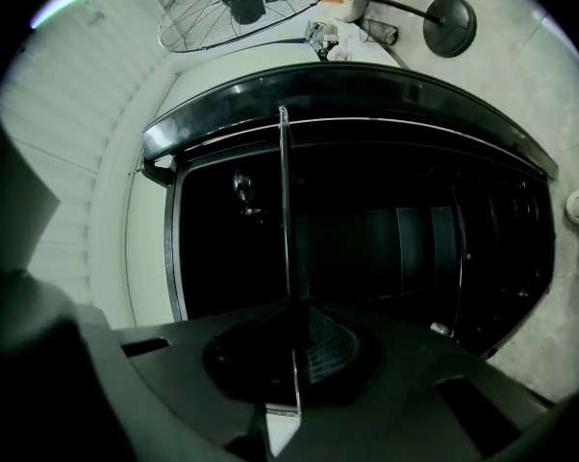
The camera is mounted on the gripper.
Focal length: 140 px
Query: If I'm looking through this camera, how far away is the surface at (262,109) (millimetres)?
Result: Estimated at 106mm.
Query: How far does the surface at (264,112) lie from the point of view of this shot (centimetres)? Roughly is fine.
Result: Somewhere near 11cm.
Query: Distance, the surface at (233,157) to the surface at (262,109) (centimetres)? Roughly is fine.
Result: Just about 6cm.
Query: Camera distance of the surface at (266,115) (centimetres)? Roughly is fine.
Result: The depth is 11cm.
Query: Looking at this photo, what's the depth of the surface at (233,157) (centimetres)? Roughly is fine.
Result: The camera is 15cm from the surface at (233,157).
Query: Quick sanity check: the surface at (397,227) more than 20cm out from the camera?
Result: yes
